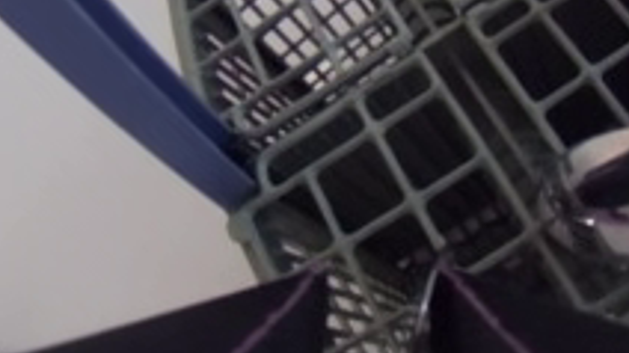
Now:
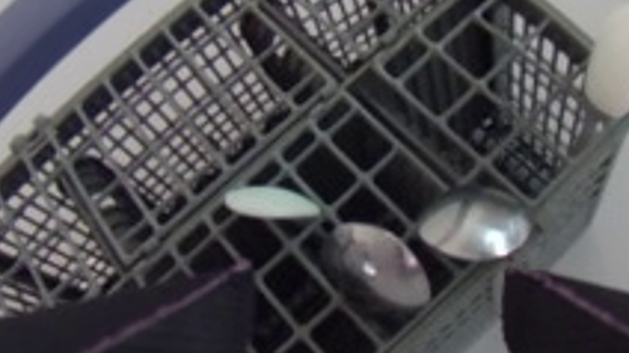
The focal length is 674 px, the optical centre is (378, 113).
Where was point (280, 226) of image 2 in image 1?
out of view
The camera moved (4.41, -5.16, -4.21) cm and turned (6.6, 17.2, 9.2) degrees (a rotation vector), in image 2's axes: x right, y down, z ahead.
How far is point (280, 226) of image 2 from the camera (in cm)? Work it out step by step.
Same point in image 1: out of view, so can't triangulate
Depth ≈ 19.2 cm
